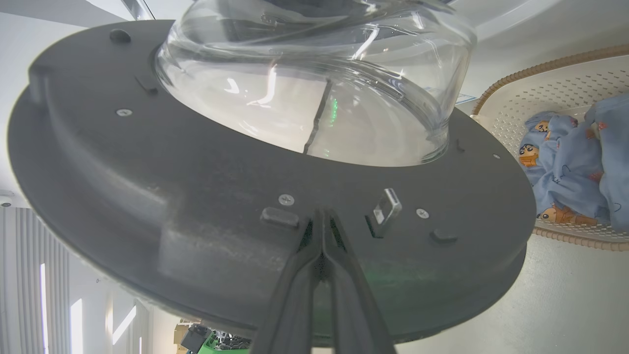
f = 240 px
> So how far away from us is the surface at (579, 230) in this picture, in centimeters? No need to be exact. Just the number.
28
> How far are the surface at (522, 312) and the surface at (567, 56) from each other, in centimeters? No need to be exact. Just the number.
42
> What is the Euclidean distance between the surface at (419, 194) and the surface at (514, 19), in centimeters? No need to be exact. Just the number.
29
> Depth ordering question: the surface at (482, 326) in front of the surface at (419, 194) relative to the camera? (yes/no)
No.
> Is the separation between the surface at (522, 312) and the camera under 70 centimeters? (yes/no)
Yes.
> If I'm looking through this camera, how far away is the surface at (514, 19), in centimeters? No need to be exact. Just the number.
27
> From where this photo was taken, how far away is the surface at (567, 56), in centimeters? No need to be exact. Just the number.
29
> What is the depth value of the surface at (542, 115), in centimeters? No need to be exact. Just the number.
39
